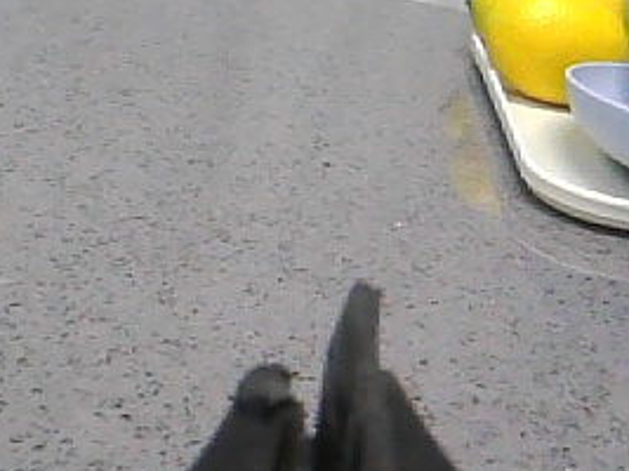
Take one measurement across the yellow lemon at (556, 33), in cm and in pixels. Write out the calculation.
Real span ≈ 6.8 cm
Edge pixels: (493, 64), (614, 6)
Span in pixels = √((614 − 493)² + (64 − 6)²) = 134 px
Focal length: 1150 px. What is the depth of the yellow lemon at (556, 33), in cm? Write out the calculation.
Depth = focal length × real span / span in pixels = 1150 × 6.8 / 134 = 58.4 cm
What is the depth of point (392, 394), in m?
0.106
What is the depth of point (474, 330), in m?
0.349
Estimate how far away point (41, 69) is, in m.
0.498
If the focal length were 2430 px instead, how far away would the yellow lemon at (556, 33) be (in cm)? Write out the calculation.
Depth = focal length × real span / span in pixels = 2430 × 6.8 / 134 = 123.3 cm
